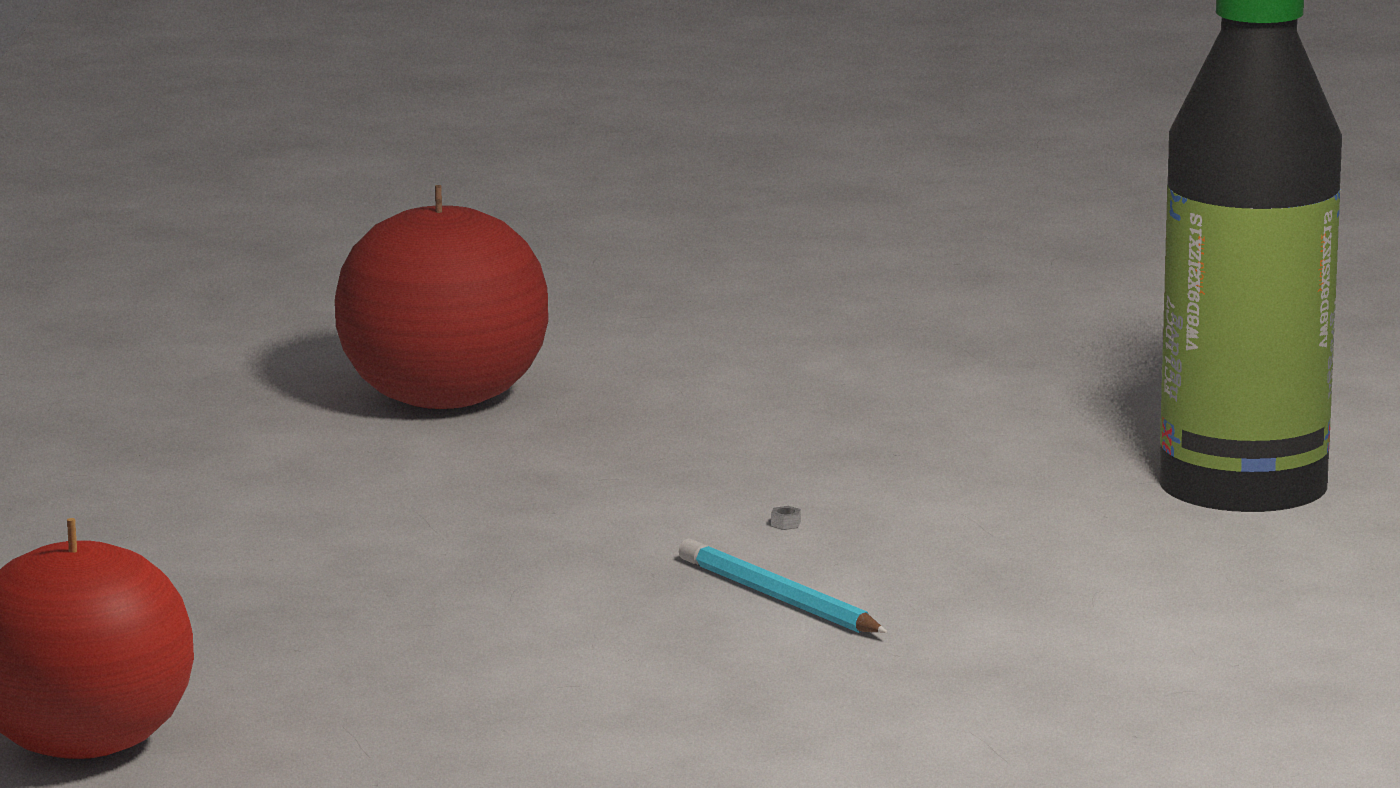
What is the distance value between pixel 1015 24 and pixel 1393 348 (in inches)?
22.10

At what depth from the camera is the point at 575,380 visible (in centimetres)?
157.7

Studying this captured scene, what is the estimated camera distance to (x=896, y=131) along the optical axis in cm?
192.6

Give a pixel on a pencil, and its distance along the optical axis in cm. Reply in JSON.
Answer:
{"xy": [779, 587], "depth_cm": 135.2}

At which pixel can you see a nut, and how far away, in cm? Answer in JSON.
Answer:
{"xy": [785, 517], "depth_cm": 141.7}

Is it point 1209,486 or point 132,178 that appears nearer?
point 1209,486

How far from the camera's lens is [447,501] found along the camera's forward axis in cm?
145.0

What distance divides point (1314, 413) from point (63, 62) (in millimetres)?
854

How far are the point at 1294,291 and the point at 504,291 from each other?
0.296m

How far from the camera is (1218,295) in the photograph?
141.0 cm

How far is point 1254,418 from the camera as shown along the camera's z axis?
1.420 meters

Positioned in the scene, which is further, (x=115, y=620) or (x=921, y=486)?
(x=921, y=486)

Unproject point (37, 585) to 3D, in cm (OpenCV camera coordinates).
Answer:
(-19.6, 5.7, 121.2)

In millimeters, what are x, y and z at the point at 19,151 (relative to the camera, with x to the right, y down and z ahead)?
(-317, -113, 1907)

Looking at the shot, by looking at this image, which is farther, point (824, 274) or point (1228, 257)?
point (824, 274)

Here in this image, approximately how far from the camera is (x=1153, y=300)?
166.8 cm

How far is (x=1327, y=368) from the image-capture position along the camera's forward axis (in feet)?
4.694

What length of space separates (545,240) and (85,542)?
0.547m

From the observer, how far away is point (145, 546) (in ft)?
4.625
